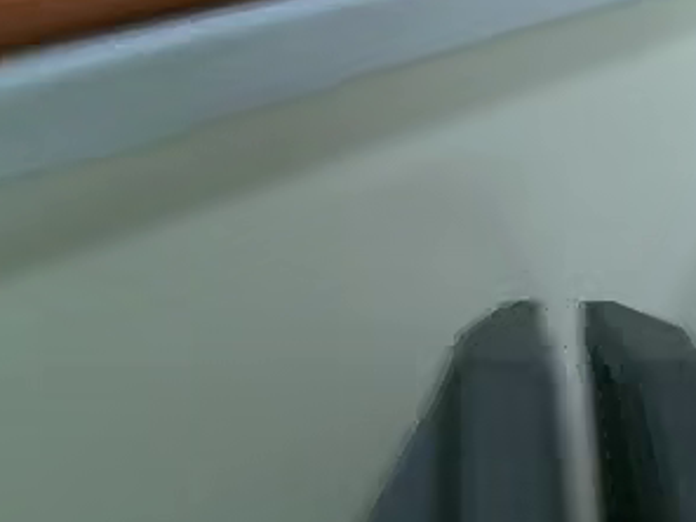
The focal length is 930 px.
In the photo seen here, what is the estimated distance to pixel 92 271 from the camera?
105mm

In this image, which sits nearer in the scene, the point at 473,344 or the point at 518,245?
the point at 473,344

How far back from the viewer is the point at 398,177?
4.78 inches

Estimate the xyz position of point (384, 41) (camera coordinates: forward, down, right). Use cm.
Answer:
(12.1, -2.8, 0.5)

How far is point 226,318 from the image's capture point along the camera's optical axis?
10.6cm

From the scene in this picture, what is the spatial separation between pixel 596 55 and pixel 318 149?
5.2cm

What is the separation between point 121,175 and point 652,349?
0.209 ft

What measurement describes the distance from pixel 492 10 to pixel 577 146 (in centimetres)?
2.3

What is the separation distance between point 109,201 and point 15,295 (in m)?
0.015

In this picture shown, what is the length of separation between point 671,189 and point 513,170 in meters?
0.028

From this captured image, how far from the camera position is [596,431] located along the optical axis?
0.251 ft

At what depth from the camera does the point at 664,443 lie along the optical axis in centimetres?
6.6

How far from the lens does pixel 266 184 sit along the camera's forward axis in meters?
0.115

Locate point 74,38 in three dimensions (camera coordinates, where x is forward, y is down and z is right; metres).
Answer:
(0.104, -0.024, -0.029)

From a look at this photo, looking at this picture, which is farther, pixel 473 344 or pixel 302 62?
pixel 302 62

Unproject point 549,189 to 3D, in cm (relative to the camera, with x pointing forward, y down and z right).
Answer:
(12.9, -1.0, 2.8)

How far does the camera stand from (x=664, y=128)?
0.142 meters

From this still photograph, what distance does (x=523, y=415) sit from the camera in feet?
0.233

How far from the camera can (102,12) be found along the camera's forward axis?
0.104 metres
